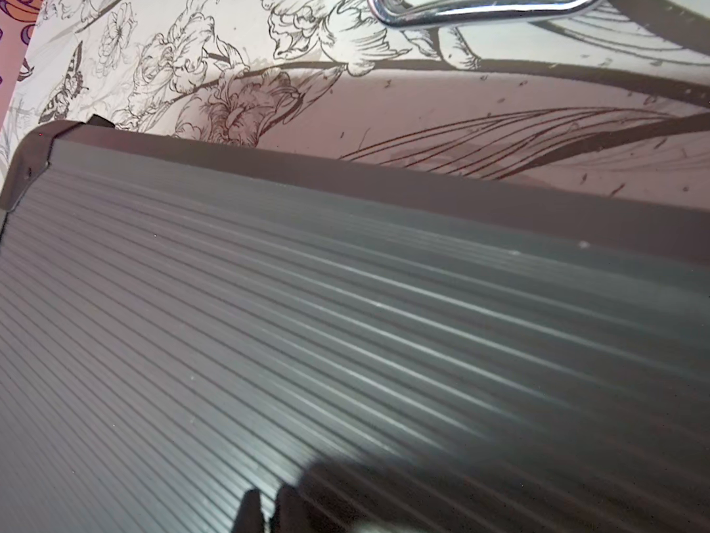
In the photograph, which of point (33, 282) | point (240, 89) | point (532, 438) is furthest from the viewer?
point (240, 89)

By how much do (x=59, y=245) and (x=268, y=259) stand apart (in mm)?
108

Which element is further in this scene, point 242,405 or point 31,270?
point 31,270

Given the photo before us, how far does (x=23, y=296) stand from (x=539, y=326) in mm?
192

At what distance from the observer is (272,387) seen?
0.351 feet

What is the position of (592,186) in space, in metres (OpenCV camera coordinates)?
(0.081, -0.026, 0.177)

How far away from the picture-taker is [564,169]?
182 mm

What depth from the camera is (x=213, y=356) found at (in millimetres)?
116

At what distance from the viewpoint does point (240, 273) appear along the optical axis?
118mm

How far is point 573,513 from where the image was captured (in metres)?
0.082

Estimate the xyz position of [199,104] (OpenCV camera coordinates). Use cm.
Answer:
(-10.7, -10.3, 28.7)

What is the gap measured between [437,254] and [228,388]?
0.061 metres

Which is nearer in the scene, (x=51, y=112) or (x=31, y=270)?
(x=31, y=270)

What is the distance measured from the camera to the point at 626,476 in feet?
0.264

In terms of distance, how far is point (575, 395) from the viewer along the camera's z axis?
0.278ft

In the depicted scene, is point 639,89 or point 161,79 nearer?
point 639,89

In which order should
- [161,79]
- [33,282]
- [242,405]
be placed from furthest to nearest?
[161,79] > [33,282] > [242,405]

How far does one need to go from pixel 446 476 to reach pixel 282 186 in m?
0.073

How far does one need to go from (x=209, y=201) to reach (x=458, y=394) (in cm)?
8.3

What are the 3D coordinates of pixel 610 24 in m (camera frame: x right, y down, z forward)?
(0.091, -0.084, 0.185)

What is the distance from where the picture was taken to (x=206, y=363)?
117mm

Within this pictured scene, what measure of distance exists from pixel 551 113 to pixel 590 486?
14.2 cm

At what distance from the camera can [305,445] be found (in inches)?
3.96
